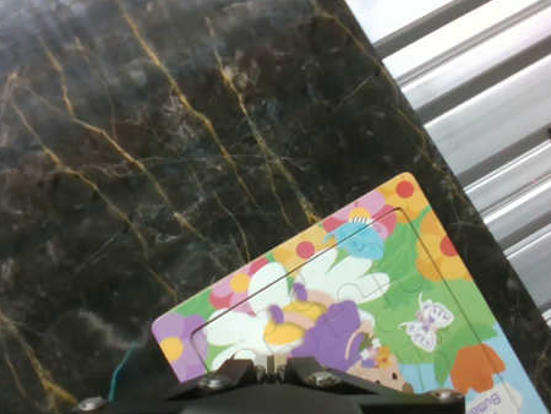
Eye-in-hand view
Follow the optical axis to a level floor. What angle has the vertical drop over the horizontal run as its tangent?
84°.
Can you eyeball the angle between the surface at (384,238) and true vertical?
87°.
